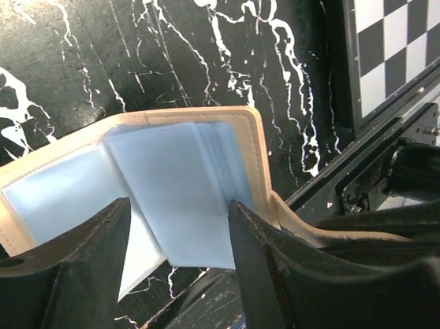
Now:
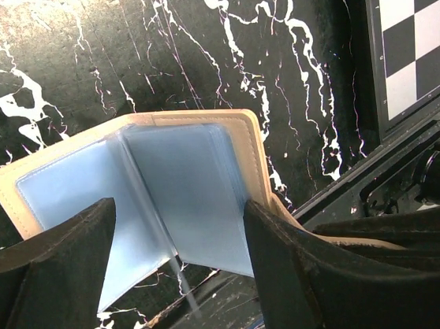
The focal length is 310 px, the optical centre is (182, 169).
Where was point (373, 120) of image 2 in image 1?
[348, 118]
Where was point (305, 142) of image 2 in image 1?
[287, 140]
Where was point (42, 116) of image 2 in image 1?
[27, 118]
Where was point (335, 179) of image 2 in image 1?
[314, 175]
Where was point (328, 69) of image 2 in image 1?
[307, 69]
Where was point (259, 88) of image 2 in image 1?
[245, 87]
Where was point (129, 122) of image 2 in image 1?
[119, 122]
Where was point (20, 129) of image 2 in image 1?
[3, 132]
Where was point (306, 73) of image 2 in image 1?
[288, 73]
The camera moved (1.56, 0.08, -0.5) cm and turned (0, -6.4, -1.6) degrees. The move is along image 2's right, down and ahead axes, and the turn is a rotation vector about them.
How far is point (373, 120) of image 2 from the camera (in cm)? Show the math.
Match in image 1: (348, 118)
Lens distortion: small
With the camera's turn undone = (348, 118) rotated by (0, 6.4, 1.6) degrees = (397, 120)
Parallax in x = 397 - 373 = 24 px
Pixels from centre = 397 - 182 = 215 px
Depth = (focal length * move right - pixels from centre * move ahead) / parallax = (310 * 1.56 - 215 * (-0.5)) / 24 = (483.6 - (-107.5)) / 24 = 591.1 / 24 = 24.6 cm
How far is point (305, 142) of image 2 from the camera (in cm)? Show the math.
Match in image 1: (287, 140)
Lens distortion: small
With the camera's turn undone = (287, 140) rotated by (0, 6.4, 1.6) degrees = (328, 142)
Parallax in x = 328 - 305 = 23 px
Pixels from centre = 328 - 182 = 146 px
Depth = (focal length * move right - pixels from centre * move ahead) / parallax = (310 * 1.56 - 146 * (-0.5)) / 23 = (483.6 - (-73)) / 23 = 556.6 / 23 = 24.2 cm
